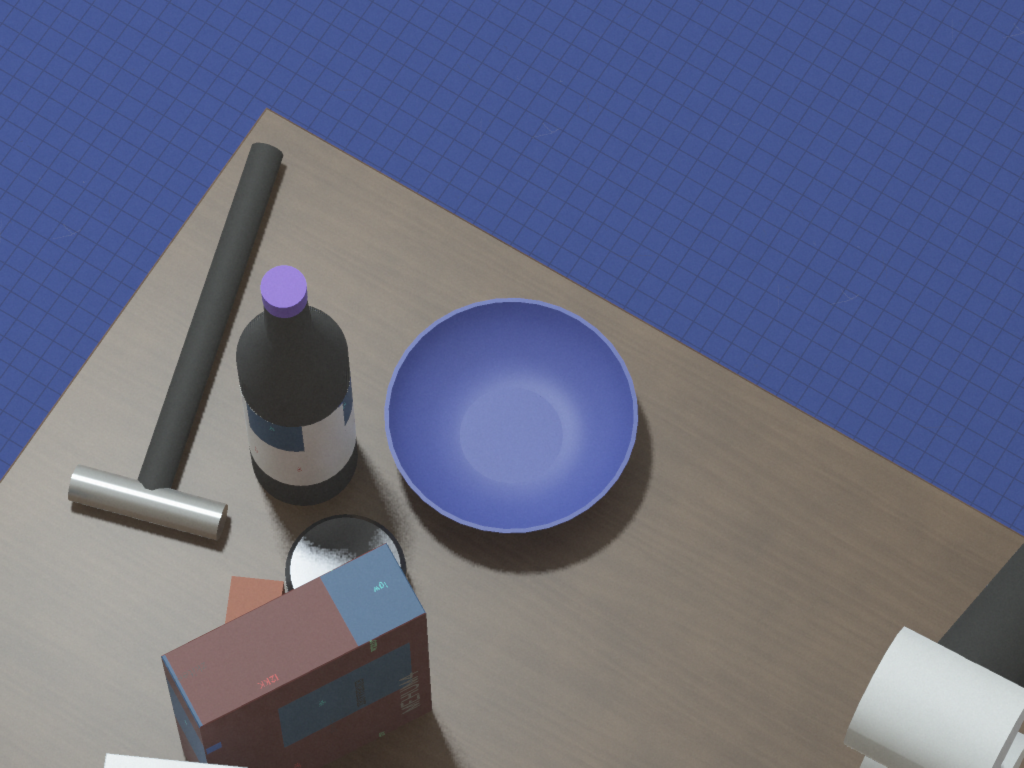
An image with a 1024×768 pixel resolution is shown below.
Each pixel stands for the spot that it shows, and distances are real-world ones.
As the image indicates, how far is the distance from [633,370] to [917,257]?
1082 mm

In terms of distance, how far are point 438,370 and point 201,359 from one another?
169 mm

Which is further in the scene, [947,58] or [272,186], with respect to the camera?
[947,58]

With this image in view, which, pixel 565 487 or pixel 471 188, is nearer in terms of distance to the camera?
pixel 565 487

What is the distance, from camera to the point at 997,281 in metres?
4.22

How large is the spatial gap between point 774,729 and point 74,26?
149.6 cm

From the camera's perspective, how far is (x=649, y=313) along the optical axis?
421.1 cm

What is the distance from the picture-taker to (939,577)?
3.14 meters

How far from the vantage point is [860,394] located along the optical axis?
4179mm

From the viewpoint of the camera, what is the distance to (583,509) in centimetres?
311.2

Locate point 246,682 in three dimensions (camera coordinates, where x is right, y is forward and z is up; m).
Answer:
(-0.173, 2.895, -0.194)

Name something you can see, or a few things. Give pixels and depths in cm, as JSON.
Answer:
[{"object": "bowl", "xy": [511, 415], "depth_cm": 318.2}, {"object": "hammer", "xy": [190, 377], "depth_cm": 317.0}]

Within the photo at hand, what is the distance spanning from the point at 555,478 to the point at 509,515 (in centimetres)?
4.7

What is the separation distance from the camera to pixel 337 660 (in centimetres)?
290.5

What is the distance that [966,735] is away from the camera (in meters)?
2.65

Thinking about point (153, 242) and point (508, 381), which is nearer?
point (508, 381)

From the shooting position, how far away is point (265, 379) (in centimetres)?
297.6

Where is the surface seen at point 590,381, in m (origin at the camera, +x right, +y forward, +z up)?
(0.056, 3.178, 0.002)
